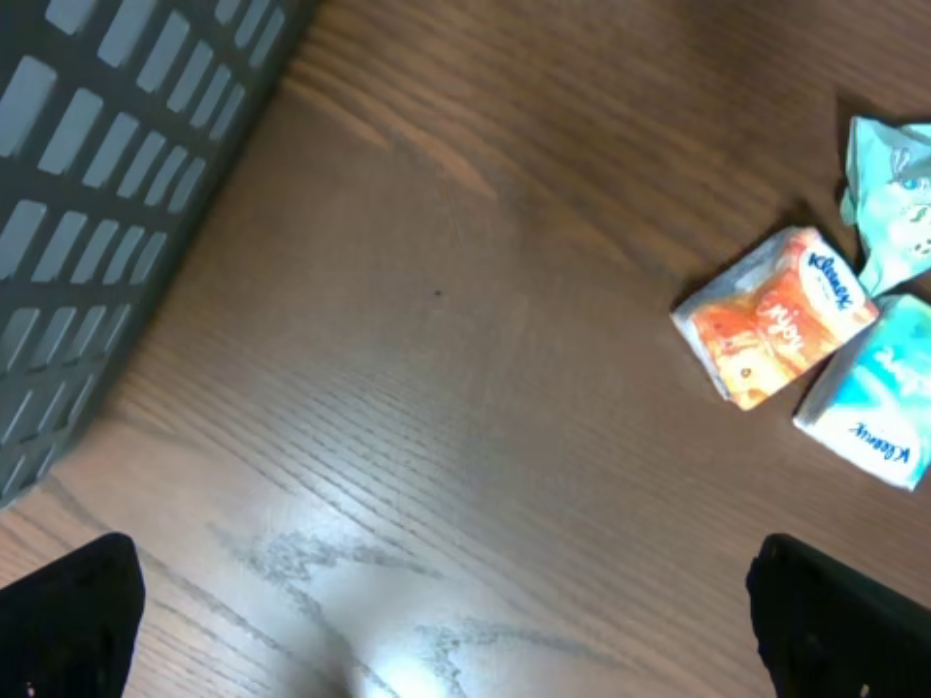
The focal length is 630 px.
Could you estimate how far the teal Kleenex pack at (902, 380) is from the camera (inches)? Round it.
11 in.
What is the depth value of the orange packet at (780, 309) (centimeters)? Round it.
27 cm.
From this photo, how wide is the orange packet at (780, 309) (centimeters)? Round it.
7 cm.
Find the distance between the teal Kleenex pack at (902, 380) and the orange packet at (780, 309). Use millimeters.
63 mm.
